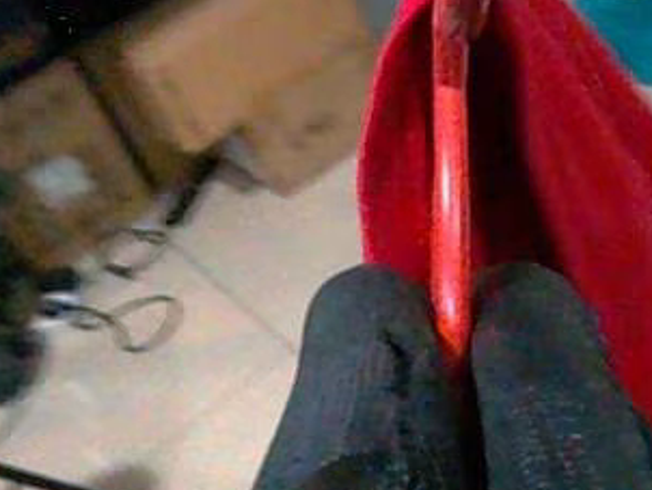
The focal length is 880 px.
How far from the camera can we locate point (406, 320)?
77mm

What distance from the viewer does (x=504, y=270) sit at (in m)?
0.09

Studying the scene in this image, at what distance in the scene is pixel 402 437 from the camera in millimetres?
64

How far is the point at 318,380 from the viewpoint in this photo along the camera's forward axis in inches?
2.78

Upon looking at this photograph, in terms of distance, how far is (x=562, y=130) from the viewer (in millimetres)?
111

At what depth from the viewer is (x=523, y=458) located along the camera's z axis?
6.3cm

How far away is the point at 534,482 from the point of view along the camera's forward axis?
6.1 centimetres

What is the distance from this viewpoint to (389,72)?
0.11 m

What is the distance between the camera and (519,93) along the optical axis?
0.11 meters
